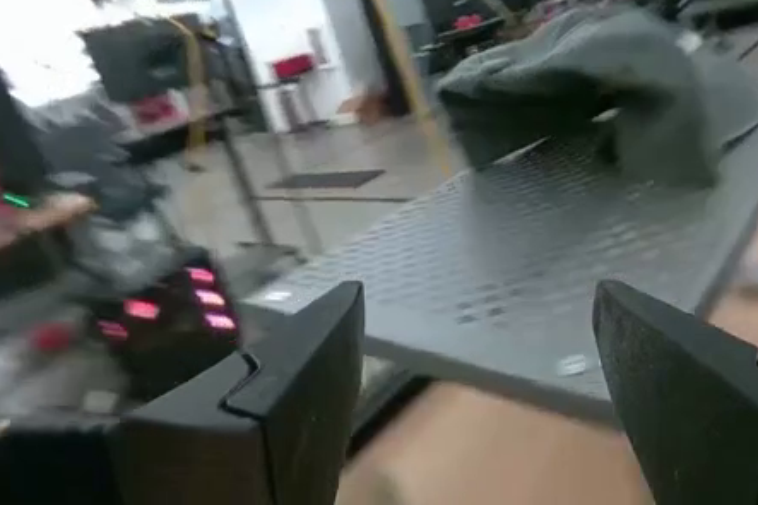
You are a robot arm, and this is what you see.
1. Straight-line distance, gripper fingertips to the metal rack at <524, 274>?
136 millimetres
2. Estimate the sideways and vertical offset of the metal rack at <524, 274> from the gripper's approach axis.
right by 32 millimetres, down by 56 millimetres
